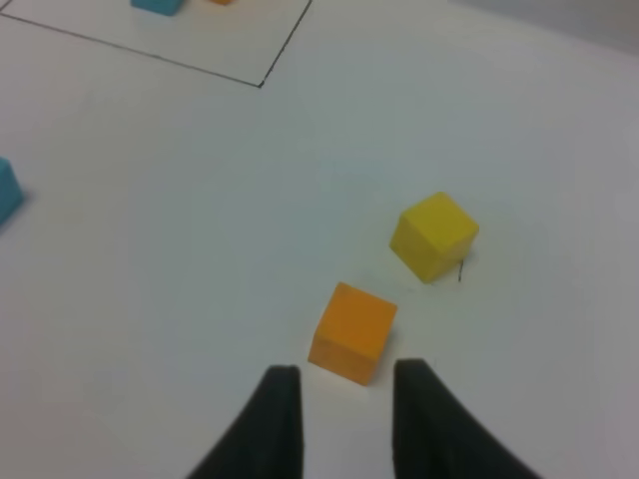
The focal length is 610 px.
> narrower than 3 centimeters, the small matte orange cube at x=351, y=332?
No
